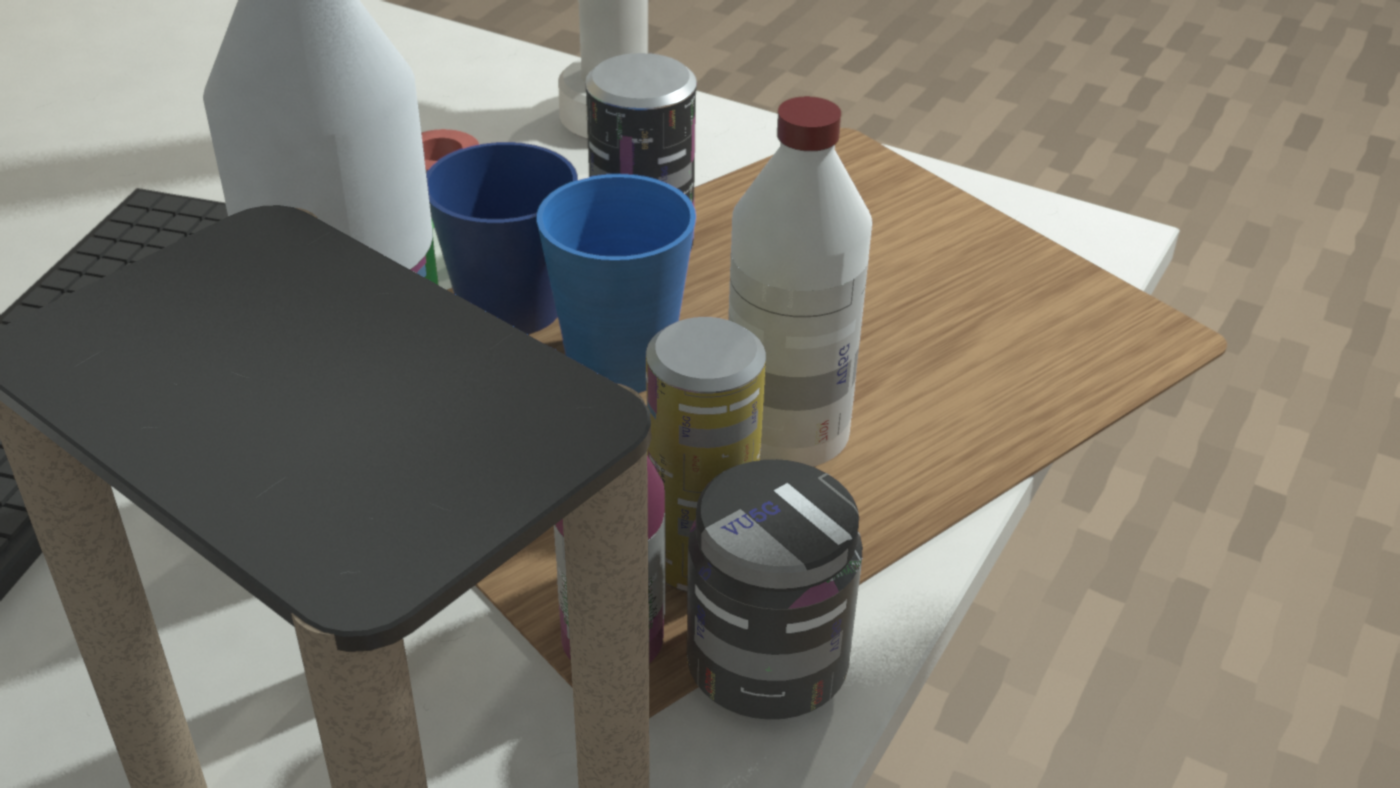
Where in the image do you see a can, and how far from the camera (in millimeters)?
[700, 418], 644 millimeters

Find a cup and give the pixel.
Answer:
[497,248]

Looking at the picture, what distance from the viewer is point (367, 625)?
383mm

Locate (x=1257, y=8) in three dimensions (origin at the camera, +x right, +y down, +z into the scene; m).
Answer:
(1.132, -0.782, 2.996)

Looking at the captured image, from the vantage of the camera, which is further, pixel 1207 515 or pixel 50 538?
pixel 1207 515

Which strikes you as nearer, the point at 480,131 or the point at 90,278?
the point at 90,278

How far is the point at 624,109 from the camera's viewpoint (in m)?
0.86

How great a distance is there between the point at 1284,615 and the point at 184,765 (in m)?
1.43

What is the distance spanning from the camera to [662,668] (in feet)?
2.24

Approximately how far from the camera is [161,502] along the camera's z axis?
41.7 centimetres

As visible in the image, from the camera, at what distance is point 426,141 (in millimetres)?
1025

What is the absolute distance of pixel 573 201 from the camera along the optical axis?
82.4cm

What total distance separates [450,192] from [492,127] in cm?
22.0

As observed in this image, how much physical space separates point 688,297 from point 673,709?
31.7cm

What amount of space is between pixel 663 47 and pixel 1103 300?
2.02 metres

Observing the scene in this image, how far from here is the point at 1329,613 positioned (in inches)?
67.46

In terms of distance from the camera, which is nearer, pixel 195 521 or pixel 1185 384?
pixel 195 521

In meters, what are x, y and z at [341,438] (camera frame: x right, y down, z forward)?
(-0.107, 0.013, 0.440)

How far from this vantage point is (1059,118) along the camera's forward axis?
2.62 m
